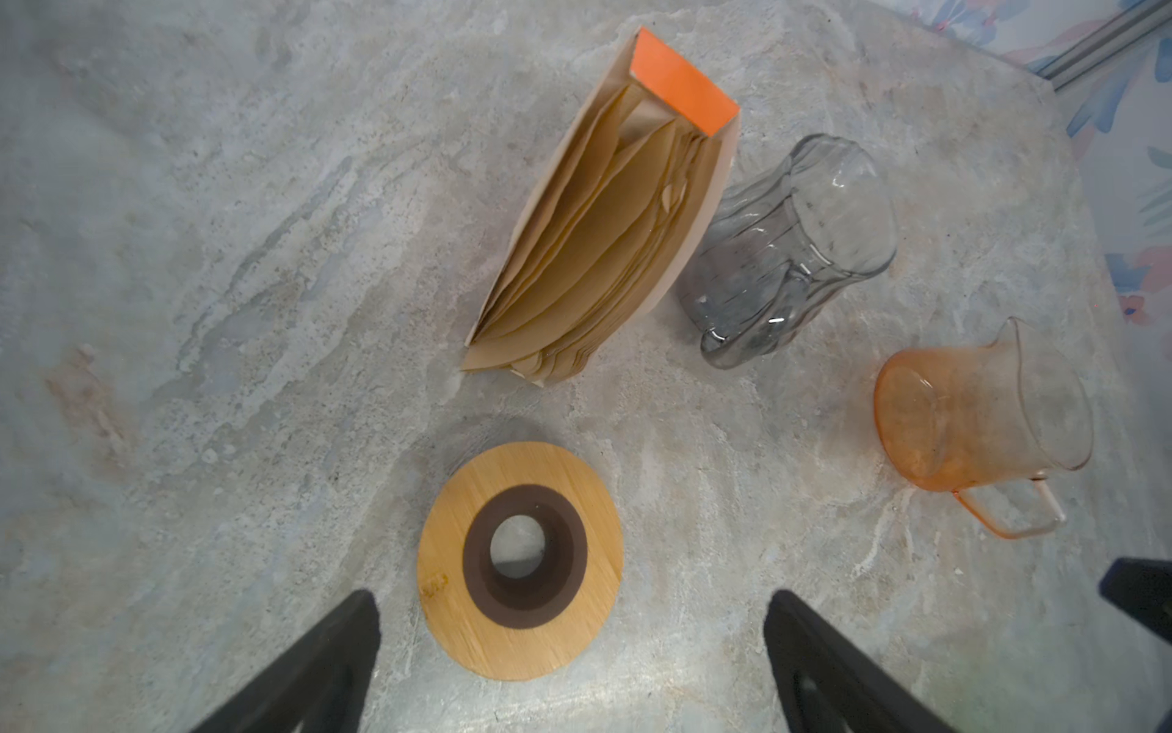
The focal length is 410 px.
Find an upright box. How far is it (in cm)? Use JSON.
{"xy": [685, 83], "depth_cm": 17.0}
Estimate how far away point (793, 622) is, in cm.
8.2
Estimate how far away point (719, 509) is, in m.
0.265
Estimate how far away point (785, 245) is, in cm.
20.7
